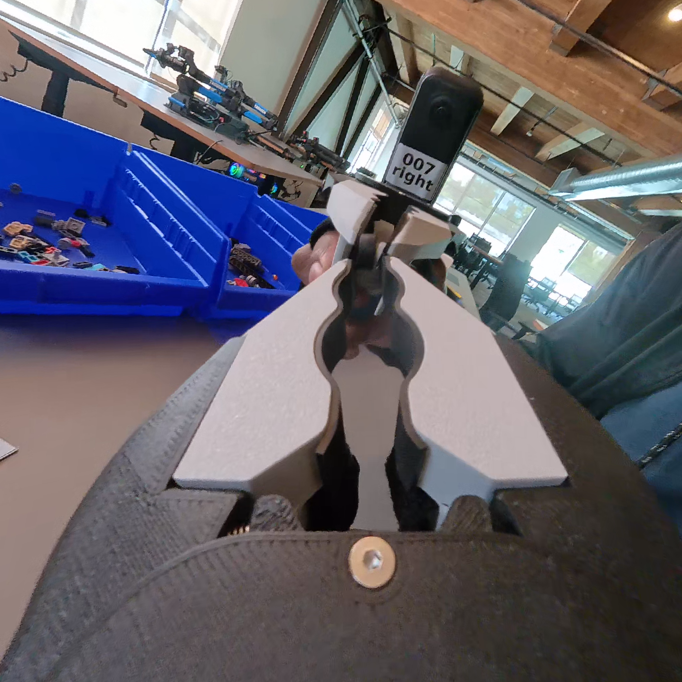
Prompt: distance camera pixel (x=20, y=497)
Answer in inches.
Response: About 9.0 inches from the camera.

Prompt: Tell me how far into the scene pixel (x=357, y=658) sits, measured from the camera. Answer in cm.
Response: Estimated at 4.6 centimetres.

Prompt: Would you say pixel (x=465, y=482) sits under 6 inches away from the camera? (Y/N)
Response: Y.

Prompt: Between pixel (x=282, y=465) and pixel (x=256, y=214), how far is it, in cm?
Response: 67.2 centimetres

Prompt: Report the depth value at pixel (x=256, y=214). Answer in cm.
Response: Roughly 67.8 centimetres from the viewpoint.

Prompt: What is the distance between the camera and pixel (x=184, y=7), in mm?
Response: I'd say 3139 millimetres.

